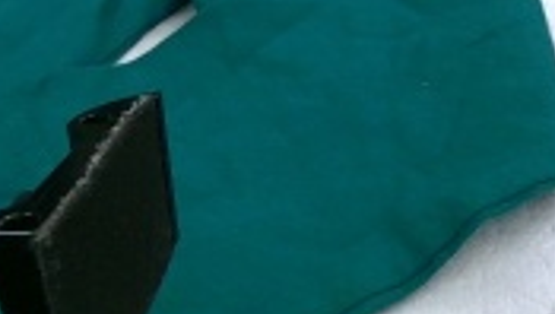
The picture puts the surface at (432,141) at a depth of 17.2 centimeters.
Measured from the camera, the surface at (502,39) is 18.8 centimeters away.
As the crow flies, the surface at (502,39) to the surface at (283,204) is 7.9 centimeters.
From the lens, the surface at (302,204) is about 16.5 centimeters away.
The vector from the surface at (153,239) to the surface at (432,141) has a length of 9.2 centimeters.
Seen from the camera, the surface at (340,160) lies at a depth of 17.4 centimeters.
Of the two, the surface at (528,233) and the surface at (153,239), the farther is the surface at (528,233).
